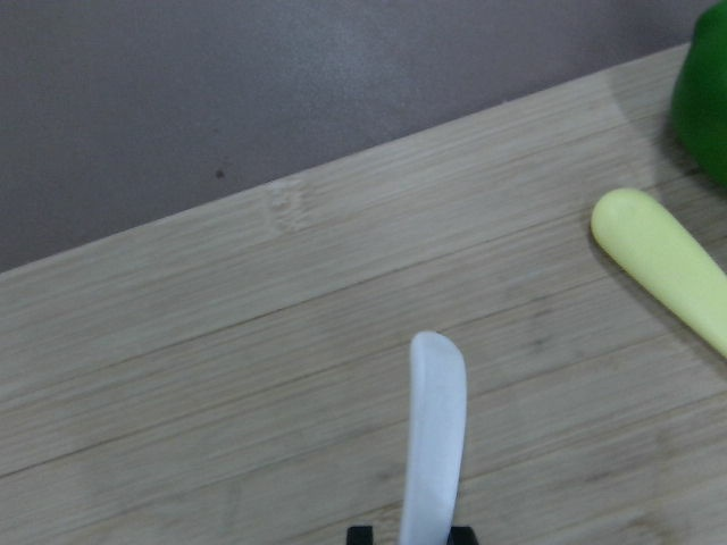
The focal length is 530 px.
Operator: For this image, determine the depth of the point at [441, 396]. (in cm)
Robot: 15.7
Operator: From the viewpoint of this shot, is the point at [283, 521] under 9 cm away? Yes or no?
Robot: No
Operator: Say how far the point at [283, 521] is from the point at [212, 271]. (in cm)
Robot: 8.1
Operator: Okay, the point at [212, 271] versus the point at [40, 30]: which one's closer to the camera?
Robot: point at [212, 271]
